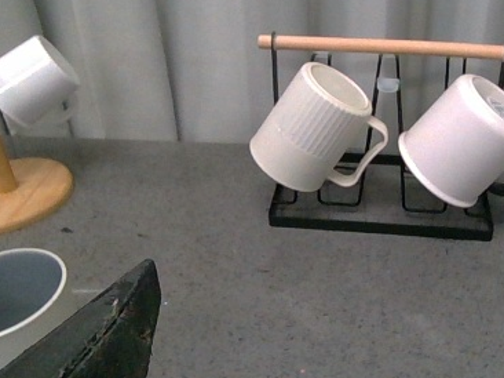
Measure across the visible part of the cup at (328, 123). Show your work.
True size ≈ 11.3 cm
Edges: (283, 183), (358, 86)
Size in pixels = √((358 − 283)² + (183 − 86)²) = 123 px
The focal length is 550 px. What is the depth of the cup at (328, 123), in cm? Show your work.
Depth = focal length × true size / size in pixels = 550 × 11.3 / 123 = 50.5 cm
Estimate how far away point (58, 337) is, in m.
0.076
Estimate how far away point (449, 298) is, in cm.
46.9
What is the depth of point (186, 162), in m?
0.660
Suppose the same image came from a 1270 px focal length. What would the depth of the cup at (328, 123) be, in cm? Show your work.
Depth = focal length × true size / size in pixels = 1270 × 11.3 / 123 = 116.7 cm
